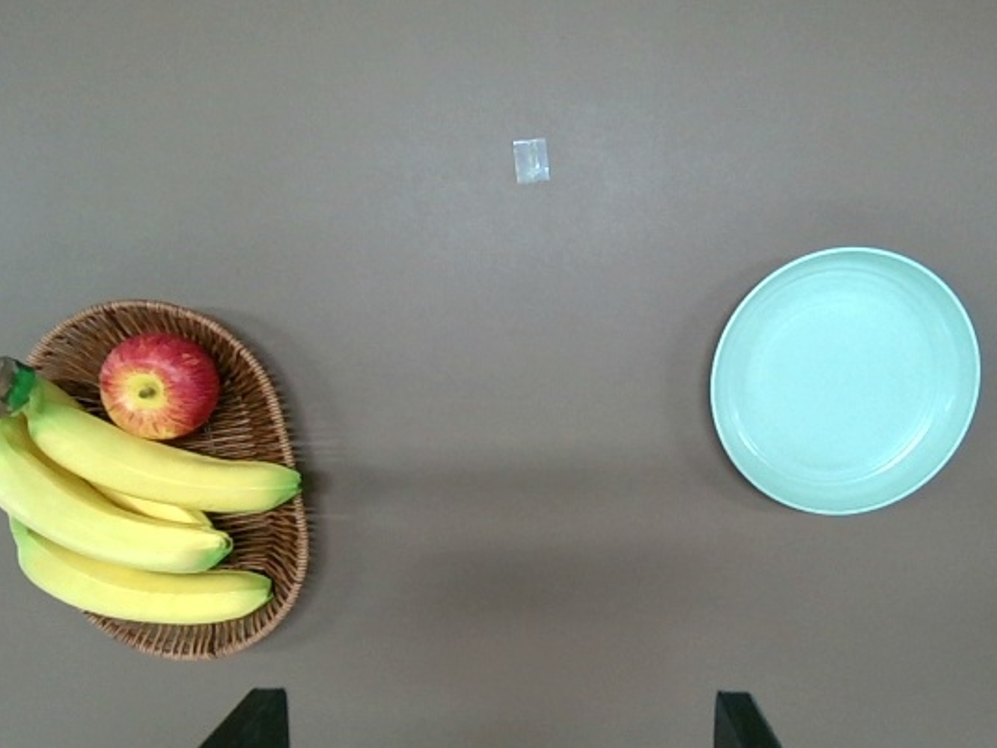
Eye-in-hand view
Q: I'm aiming for the brown woven basket near (x=248, y=427): left or right from here?
A: left
Q: How much more must the gripper move forward for its fingers to be level with the brown woven basket near (x=248, y=427)?
A: approximately 380mm
Q: Please tell me how far I should go up or down in the gripper's frame to center on the brown woven basket near (x=248, y=427).
A: 34mm up
